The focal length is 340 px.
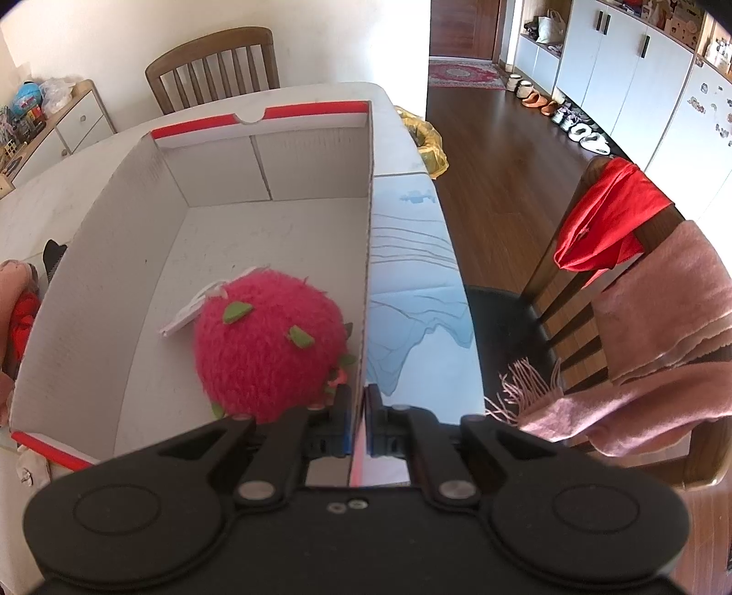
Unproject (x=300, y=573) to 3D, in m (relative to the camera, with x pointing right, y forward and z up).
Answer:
(-0.011, 0.039, -0.039)

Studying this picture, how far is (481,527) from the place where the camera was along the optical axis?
48 millimetres

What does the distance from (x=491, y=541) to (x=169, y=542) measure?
5.4 cm

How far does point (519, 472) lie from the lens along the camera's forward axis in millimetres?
60

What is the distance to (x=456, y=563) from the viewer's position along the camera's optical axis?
0.136 feet

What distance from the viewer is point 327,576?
39mm

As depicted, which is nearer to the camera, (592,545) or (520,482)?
(592,545)

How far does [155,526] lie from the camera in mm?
42

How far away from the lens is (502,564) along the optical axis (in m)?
0.040

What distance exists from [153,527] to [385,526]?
1.65 inches

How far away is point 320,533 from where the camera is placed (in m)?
0.048

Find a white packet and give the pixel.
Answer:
[192, 308]

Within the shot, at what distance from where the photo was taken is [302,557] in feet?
0.140

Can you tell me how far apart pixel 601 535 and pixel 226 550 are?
0.063 m

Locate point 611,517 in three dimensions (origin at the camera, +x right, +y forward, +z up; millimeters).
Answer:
(43, 42, -36)

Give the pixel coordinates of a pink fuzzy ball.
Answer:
(268, 352)
